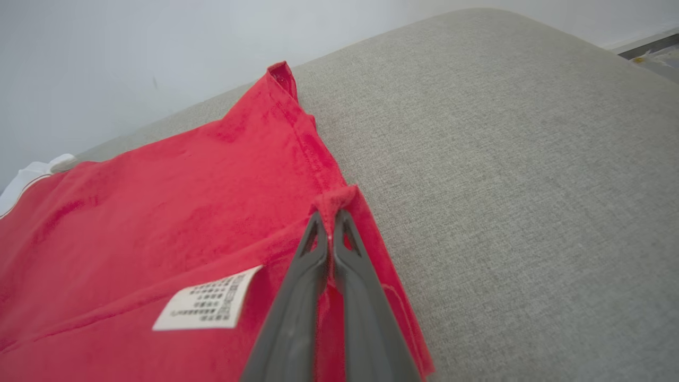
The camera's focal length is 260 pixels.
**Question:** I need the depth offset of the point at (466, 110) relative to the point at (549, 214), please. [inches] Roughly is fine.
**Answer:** About 2in.

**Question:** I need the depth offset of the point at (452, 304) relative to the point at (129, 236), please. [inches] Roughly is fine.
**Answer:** About -2in.

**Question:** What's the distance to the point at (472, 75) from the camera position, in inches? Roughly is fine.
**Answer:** Around 8in.

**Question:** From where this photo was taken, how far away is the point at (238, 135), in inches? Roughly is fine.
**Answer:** It's about 9in away.

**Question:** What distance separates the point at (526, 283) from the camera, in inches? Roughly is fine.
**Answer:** Depth: 5in.

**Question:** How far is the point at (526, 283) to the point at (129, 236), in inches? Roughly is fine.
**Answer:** Approximately 9in.

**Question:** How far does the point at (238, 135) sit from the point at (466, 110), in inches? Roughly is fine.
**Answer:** They're about 7in apart.

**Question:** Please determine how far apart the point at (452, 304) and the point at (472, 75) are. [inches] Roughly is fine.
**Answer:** Looks like 7in.

